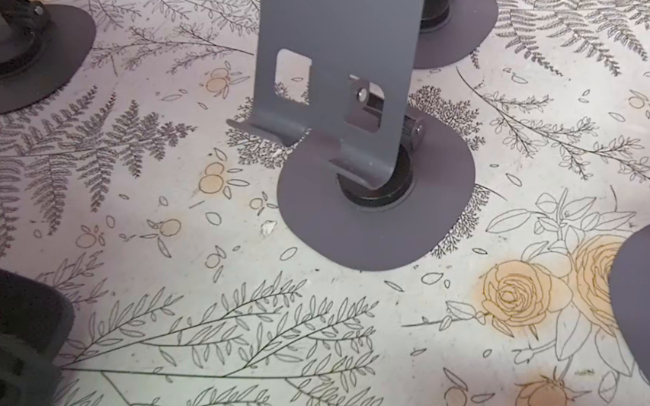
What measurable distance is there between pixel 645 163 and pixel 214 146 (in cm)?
20.0

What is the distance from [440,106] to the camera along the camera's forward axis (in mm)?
247

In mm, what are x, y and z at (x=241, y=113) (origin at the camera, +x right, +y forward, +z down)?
(-37, 271, -42)

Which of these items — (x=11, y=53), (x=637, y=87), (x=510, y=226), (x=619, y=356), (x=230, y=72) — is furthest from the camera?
(x=11, y=53)

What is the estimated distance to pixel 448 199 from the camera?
0.22 metres

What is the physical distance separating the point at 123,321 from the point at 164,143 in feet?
0.27

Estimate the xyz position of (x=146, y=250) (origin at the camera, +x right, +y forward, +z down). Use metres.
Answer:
(-0.068, 0.238, 0.018)

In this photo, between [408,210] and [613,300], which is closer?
[613,300]

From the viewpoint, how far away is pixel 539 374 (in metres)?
0.17

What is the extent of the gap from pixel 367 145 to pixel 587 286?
99 millimetres

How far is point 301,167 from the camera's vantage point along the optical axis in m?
0.24

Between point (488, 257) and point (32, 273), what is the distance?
18.3cm

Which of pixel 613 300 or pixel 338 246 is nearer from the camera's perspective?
pixel 613 300

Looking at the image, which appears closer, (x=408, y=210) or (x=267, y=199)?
(x=408, y=210)

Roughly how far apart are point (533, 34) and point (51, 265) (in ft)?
0.80

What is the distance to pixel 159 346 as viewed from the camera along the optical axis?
0.698ft

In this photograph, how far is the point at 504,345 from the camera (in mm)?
178

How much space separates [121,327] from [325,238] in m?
0.08

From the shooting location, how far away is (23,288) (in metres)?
0.22

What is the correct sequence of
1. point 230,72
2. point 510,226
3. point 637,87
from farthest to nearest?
1. point 230,72
2. point 637,87
3. point 510,226

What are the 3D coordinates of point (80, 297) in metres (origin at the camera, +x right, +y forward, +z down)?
(-0.090, 0.233, 0.034)

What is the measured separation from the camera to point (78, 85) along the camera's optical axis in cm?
30.5

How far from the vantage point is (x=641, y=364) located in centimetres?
16.1
